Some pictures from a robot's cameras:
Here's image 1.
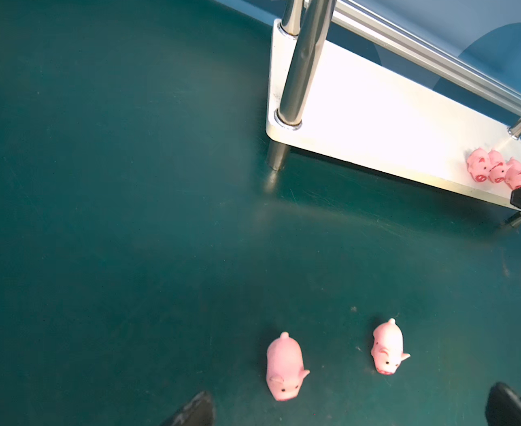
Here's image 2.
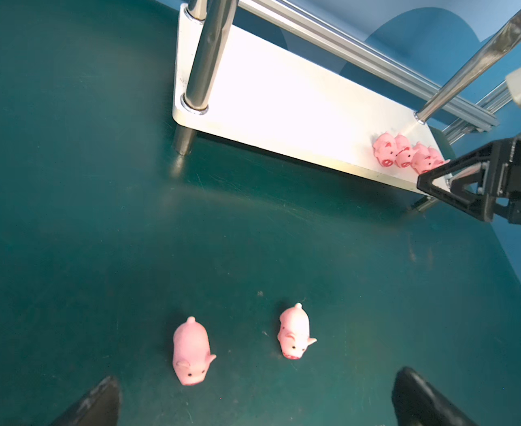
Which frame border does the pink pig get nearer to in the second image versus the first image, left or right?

left

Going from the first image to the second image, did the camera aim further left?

no

